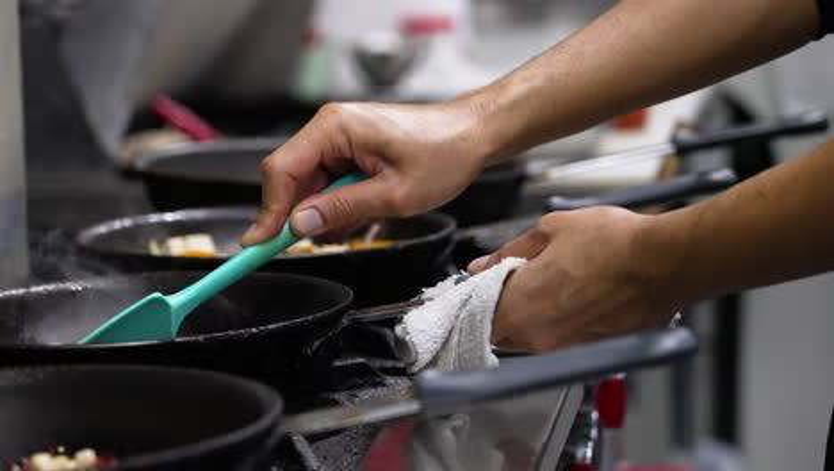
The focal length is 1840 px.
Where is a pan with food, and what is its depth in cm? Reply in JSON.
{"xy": [369, 250], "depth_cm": 115.6}
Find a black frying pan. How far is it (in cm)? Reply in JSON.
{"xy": [473, 204], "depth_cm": 143.2}
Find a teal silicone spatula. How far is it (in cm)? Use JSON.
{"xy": [191, 297], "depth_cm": 107.3}
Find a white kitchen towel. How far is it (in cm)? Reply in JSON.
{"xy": [457, 322], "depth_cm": 105.7}
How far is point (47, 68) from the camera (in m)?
1.684
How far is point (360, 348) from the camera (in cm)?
117.6
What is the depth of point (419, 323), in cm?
105.2
